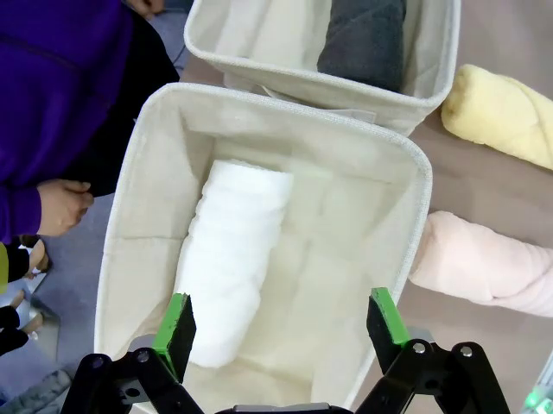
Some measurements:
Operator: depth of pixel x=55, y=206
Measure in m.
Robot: Depth: 0.359 m.
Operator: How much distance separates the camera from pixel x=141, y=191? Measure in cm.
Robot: Somewhere near 24.7 cm.
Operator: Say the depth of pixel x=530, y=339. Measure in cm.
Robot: Somewhere near 26.5 cm.
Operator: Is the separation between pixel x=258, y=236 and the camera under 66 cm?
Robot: Yes.
